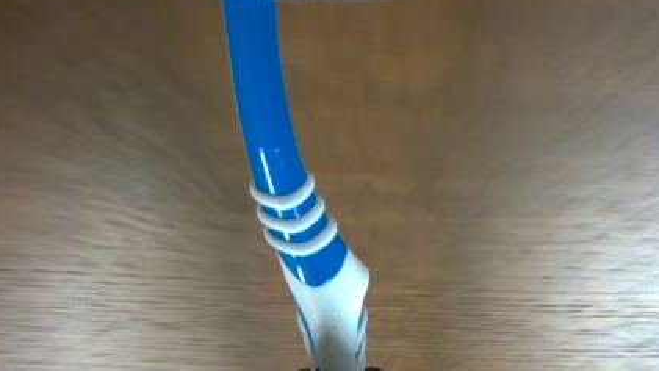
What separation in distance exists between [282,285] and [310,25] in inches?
2.39

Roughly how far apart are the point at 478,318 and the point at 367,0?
7.9cm

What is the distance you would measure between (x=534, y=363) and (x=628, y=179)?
5.5 cm

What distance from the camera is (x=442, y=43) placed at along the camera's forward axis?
0.313 ft

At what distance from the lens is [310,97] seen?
4.00 inches

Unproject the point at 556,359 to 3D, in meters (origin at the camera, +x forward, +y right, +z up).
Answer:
(0.129, 0.060, -0.046)

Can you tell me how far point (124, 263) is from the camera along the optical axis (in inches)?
4.82

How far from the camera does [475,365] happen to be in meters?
0.132

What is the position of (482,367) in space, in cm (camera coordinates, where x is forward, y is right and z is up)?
(13.2, 4.1, -4.9)

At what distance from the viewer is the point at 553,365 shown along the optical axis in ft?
0.427

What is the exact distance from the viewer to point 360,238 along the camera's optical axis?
11.6 centimetres

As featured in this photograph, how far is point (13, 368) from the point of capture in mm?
141

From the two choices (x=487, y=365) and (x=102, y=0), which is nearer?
(x=102, y=0)

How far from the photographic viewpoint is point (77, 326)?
0.435ft

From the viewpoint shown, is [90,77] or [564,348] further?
[564,348]

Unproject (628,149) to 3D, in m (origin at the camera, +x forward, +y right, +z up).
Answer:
(0.103, 0.061, 0.007)

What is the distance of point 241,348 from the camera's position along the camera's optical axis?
0.133 meters

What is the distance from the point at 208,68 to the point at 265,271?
1.91 inches

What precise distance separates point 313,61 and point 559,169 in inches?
2.18

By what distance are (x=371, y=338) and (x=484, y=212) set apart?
0.045m

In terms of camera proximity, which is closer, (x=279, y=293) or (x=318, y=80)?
(x=318, y=80)
